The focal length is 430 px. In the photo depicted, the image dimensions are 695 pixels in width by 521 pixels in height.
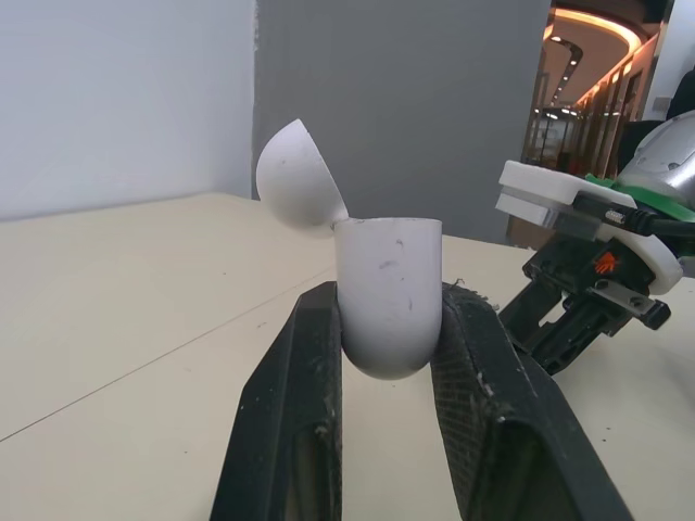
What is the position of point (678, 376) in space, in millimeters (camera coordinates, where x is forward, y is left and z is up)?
(291, -225, -77)

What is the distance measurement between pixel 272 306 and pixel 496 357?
317 mm

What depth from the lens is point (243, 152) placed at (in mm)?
858

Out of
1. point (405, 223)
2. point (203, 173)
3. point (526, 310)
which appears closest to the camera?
point (405, 223)

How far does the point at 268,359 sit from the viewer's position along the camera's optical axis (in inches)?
2.76

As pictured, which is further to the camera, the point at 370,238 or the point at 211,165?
the point at 211,165

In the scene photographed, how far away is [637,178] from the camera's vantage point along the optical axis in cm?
22.6

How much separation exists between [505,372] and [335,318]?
31mm

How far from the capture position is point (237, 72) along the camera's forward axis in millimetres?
808

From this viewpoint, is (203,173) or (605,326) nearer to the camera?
(605,326)

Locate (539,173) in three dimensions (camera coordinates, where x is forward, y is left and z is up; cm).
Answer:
(19.2, -8.5, 4.0)

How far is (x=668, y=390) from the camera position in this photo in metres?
0.27

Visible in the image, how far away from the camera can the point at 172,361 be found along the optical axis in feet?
0.90

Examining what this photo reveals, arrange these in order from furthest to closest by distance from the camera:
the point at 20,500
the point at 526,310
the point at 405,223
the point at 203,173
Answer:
the point at 203,173 > the point at 526,310 > the point at 20,500 > the point at 405,223

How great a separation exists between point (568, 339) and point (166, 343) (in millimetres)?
252

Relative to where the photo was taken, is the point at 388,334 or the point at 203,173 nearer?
the point at 388,334

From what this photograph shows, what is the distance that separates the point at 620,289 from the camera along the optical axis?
210 millimetres

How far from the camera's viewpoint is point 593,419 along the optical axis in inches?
9.22

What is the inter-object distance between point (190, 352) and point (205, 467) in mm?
107

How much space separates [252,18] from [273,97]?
14.6 cm

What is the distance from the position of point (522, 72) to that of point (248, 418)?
29.87 inches

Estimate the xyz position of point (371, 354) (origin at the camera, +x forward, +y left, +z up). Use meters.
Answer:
(0.081, -0.004, -0.017)

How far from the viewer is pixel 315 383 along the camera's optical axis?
64 millimetres
